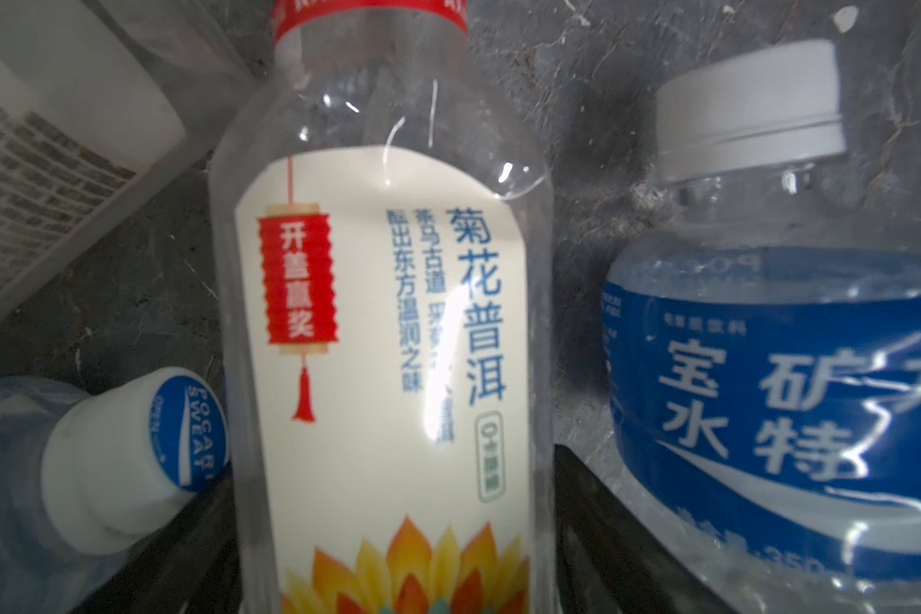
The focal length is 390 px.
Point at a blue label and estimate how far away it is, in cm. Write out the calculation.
Position in the image: (784, 410)
Edges: (774, 562), (782, 305)
Size in the image = √((782 - 774)² + (562 - 305)²) = 257 px
True size ≈ 4.5 cm
Depth = focal length × true size / size in the image = 390 × 4.5 / 257 = 6.8 cm
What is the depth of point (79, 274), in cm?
11.5
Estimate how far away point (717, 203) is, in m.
0.08
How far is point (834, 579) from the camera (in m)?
0.07
